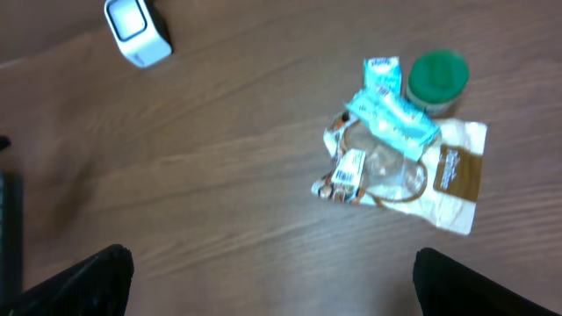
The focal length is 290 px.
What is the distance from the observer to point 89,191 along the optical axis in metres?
0.60

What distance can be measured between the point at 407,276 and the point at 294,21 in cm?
46.0

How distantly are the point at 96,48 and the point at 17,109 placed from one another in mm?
282

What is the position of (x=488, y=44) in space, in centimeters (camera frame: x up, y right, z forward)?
(16.4, 30.7, 41.3)

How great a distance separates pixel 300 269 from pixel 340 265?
0.06 metres

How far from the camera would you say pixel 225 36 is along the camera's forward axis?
1.860ft

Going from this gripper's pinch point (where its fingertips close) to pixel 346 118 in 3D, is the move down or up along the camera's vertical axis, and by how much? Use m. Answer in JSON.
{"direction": "up", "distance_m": 0.090}

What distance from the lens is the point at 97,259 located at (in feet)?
0.26

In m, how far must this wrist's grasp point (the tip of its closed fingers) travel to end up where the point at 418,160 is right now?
0.33

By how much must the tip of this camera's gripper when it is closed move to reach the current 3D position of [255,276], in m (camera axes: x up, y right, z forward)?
(-0.159, -0.036, 0.362)

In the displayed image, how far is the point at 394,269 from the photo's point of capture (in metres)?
0.40

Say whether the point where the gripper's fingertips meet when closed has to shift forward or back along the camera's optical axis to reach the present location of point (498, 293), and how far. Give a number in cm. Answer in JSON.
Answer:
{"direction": "back", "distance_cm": 3.1}

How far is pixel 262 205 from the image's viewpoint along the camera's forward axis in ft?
1.56

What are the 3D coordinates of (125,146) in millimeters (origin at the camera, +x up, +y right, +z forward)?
(22, -322, 595)

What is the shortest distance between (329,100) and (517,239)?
0.32 metres

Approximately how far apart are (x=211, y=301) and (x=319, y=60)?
0.45 m

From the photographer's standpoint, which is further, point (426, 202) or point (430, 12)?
point (430, 12)

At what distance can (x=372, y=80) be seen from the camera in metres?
0.43

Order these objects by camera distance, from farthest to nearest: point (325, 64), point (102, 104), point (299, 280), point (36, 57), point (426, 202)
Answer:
point (36, 57) → point (102, 104) → point (325, 64) → point (299, 280) → point (426, 202)

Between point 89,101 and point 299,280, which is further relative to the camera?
point 89,101

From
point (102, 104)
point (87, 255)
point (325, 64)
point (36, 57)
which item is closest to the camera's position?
point (325, 64)

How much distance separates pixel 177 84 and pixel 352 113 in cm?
37.0

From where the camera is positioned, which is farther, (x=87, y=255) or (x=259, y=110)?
(x=87, y=255)

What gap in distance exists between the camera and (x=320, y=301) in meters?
0.42

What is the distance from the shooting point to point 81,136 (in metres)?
0.64

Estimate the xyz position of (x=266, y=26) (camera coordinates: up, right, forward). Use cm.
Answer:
(24.7, -2.3, 54.0)

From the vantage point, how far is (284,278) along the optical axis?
1.450 feet
